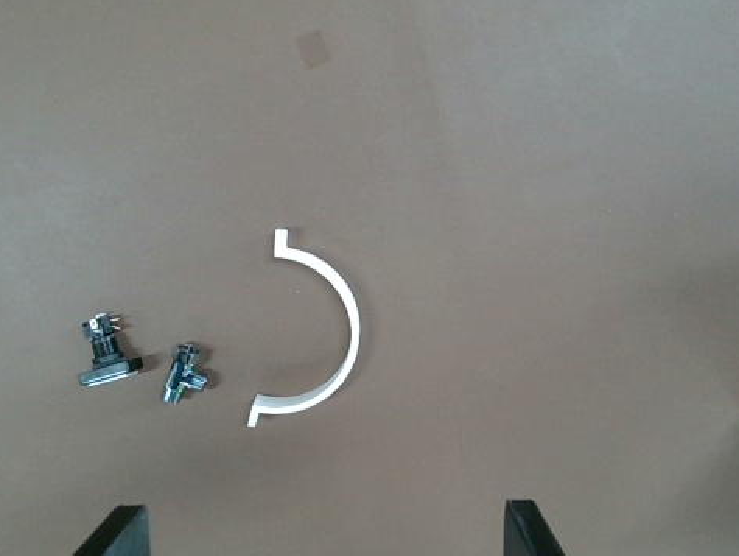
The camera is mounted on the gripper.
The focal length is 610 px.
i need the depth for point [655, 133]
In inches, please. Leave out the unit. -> 22.1
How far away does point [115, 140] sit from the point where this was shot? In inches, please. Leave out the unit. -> 22.4
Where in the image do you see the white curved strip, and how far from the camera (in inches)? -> [355, 330], 23.1 in
